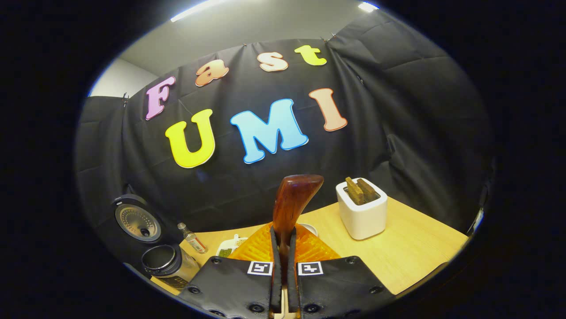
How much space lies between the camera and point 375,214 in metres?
0.305

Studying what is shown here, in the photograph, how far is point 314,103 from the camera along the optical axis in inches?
29.84

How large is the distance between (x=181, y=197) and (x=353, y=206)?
0.882m

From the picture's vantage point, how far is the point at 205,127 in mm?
679

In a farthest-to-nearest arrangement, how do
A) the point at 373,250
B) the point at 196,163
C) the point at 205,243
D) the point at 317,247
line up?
the point at 196,163, the point at 205,243, the point at 373,250, the point at 317,247

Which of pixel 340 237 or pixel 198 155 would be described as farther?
pixel 198 155

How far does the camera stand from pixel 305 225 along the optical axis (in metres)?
0.534

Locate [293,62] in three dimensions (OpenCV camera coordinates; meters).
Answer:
(0.064, -0.769, 0.737)

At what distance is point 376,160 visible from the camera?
77.2 centimetres

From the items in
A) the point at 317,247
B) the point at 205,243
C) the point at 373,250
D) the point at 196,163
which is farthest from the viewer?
the point at 196,163

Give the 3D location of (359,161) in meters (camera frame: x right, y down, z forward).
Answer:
(0.467, -0.009, 0.798)

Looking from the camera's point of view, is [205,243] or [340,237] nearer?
[340,237]

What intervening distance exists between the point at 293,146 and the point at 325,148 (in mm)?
183

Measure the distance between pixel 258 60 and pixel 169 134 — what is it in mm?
779

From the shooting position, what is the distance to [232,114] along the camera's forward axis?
0.708 m

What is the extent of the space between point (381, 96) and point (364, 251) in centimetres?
95.0

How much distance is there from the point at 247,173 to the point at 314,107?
1.834 feet

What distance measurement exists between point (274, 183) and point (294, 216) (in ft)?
2.140

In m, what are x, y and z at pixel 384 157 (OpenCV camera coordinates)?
(0.660, -0.035, 0.761)

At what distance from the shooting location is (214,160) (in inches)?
27.63

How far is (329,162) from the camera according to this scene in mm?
779

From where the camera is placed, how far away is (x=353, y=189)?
364 mm

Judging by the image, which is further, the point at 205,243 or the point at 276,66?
the point at 276,66
